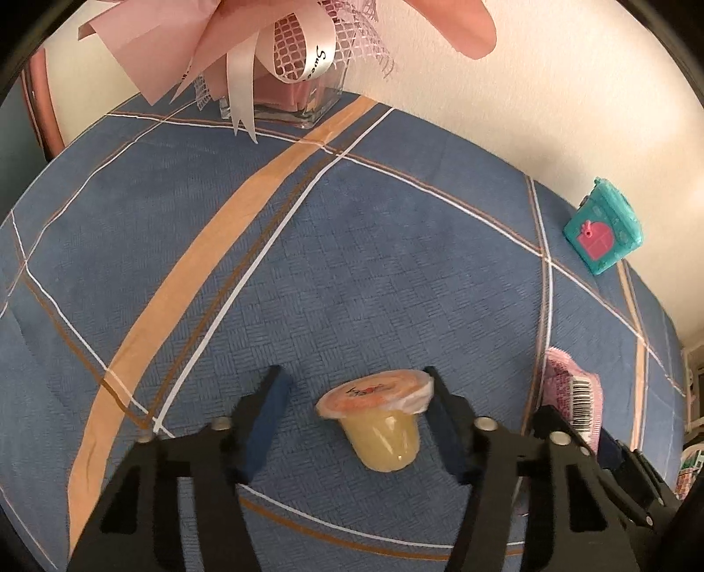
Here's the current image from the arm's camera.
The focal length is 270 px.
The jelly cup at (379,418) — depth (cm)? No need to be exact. 9 cm.
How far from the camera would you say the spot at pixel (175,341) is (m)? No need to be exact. 0.12 m, roughly.
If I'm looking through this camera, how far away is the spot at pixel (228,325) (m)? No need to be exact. The spot at pixel (228,325) sits about 0.13 m away.
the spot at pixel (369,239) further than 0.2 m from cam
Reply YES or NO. NO
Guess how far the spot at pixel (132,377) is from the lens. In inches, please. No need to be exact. 4 in.
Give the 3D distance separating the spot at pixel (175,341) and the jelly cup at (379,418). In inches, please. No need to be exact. Close to 4 in.
